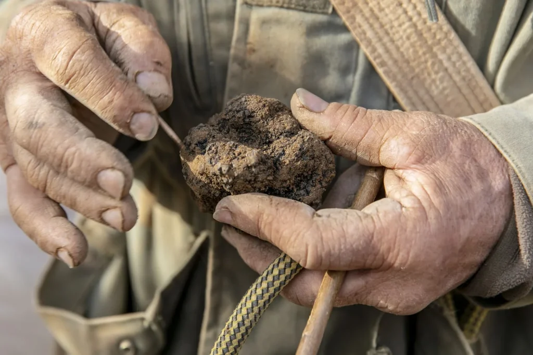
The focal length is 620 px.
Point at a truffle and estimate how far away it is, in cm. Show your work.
Location: (255, 155)
Edge pixels: (181, 150), (334, 159)
Size in the image = √((334 − 181)² + (159 − 150)²) = 153 px
Physical size ≈ 7.2 cm
Distance from the camera = focal length × physical size / size in the image = 620 × 7.2 / 153 = 29.2 cm
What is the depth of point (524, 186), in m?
0.289
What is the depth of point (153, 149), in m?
0.365
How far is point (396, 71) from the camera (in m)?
0.319
